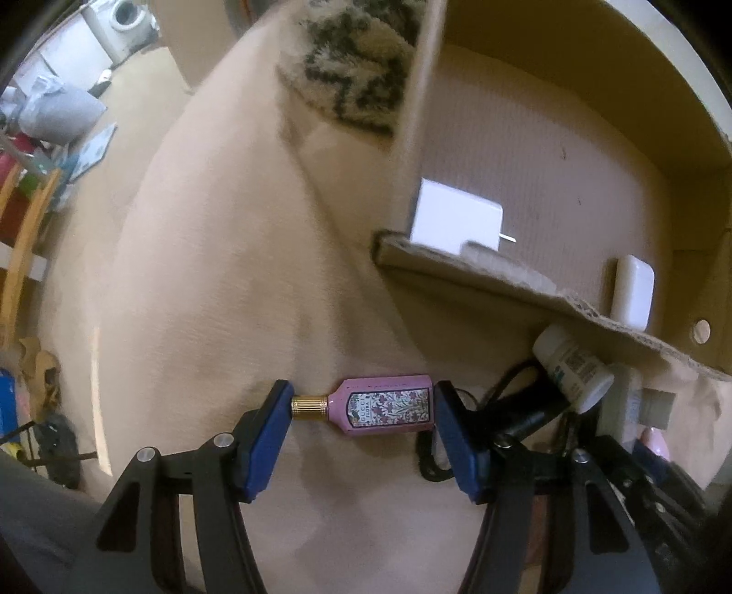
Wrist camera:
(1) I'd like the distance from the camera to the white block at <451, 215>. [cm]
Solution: 10.8 cm.
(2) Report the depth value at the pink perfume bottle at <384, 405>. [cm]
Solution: 10.9 cm.
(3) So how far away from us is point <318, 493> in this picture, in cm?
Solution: 11.0 cm.
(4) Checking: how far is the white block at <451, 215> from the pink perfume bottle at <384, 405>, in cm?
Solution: 8.2 cm.
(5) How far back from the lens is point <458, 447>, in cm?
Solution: 7.8 cm.
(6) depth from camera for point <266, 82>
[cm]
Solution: 14.4 cm.
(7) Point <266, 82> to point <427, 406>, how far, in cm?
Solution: 22.8 cm.
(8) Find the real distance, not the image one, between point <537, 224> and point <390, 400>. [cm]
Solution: 12.0 cm.
